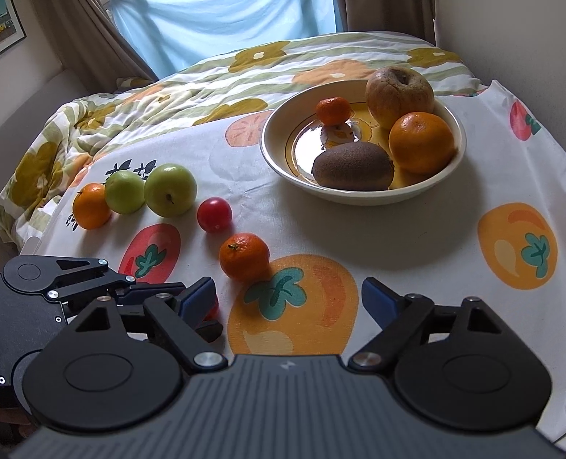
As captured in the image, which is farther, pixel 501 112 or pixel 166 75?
pixel 166 75

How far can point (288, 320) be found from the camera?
17.5 centimetres

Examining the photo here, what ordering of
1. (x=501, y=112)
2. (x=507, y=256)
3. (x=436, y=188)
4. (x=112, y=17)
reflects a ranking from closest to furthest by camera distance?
(x=507, y=256) → (x=436, y=188) → (x=501, y=112) → (x=112, y=17)

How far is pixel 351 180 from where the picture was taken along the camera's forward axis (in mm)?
191

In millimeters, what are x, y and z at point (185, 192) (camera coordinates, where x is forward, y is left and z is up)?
(237, 90, 33)

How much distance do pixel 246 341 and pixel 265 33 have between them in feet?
5.224

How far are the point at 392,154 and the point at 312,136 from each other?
3.80 inches

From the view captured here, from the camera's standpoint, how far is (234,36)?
1242 millimetres

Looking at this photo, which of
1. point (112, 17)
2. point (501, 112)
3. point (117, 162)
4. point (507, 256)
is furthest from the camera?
point (112, 17)

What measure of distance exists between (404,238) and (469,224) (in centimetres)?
5.9

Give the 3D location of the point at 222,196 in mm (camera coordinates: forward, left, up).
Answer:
(261, 59, 33)

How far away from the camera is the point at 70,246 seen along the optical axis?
285 millimetres

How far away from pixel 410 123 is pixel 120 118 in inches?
46.89

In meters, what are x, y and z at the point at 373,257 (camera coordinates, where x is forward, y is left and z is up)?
(0.186, -0.065, -0.021)

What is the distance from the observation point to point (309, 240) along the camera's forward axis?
20.9 centimetres

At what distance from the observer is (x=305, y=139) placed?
0.274 metres

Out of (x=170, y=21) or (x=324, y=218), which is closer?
(x=324, y=218)

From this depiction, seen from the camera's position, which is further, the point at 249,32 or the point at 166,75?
the point at 166,75

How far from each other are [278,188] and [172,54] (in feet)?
5.340

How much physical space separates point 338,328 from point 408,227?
0.094 metres

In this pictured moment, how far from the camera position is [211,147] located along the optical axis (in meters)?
0.321

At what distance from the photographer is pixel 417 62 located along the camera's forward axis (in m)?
0.711

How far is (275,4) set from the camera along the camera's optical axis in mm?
1093
